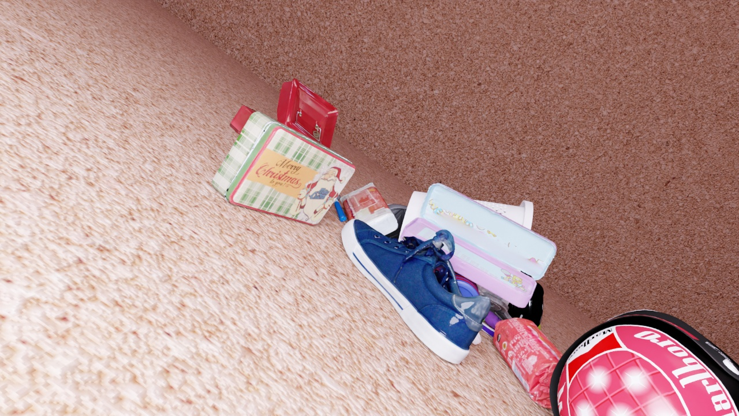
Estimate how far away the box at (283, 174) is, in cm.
71.8
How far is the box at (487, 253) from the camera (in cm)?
79.5
